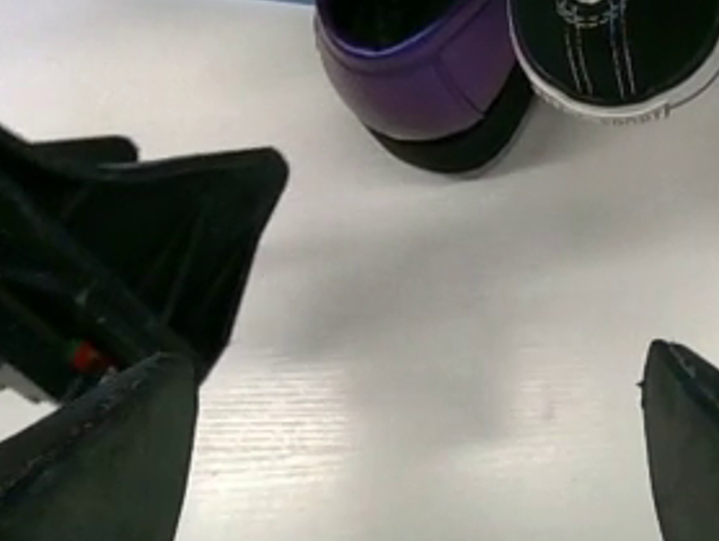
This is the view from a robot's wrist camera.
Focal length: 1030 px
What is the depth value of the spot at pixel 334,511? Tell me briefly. Looks like 45.3 centimetres.
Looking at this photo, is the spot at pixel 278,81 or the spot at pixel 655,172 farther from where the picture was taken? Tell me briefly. I'd go with the spot at pixel 278,81.
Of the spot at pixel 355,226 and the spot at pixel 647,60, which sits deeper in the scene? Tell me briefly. The spot at pixel 355,226 is further away.
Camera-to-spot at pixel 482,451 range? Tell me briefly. It's about 43.4 centimetres away.
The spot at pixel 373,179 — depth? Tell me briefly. Maybe 47.5 centimetres.
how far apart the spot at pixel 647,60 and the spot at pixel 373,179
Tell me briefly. That's roughly 23.4 centimetres.
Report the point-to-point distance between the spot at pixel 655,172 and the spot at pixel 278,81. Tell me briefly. It comes to 18.9 centimetres.
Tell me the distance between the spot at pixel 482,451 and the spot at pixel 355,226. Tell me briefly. I'd say 11.8 centimetres.
